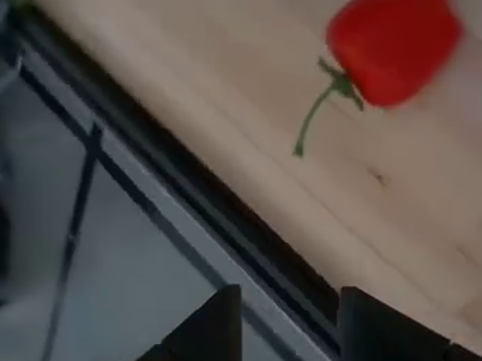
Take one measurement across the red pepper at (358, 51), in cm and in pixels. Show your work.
Real size ~ 3.6 cm
Endpoints: (338, 13), (388, 108)
Apparent size = sqrt((388 - 338)**2 + (108 - 13)**2) = 107 px
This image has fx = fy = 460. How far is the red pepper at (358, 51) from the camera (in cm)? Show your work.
Depth = focal length * real size / apparent size = 460 * 3.6 / 107 = 15.5 cm
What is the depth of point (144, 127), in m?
0.28
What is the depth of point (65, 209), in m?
2.15
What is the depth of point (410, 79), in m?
0.16
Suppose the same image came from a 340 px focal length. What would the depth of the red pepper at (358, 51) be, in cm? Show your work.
Depth = focal length * real size / apparent size = 340 * 3.6 / 107 = 11.4 cm
